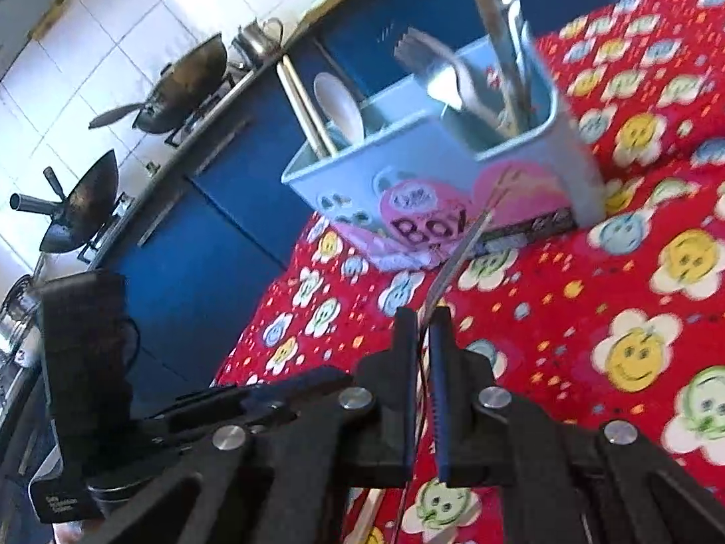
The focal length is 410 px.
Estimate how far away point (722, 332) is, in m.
0.125
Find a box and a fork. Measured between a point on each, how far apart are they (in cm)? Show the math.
Box: at (404, 193), depth ≈ 24.1 cm
Fork: at (423, 54), depth ≈ 23.5 cm
Gap in the image plane ≈ 8.5 cm
Depth gap = 24.1 − 23.5 = 0.6 cm
Total distance = √(gap in the image plane² + depth gap²) = √(8.5² + 0.6²) = 8.5 cm
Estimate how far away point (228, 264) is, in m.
0.788
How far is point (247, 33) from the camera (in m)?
1.043
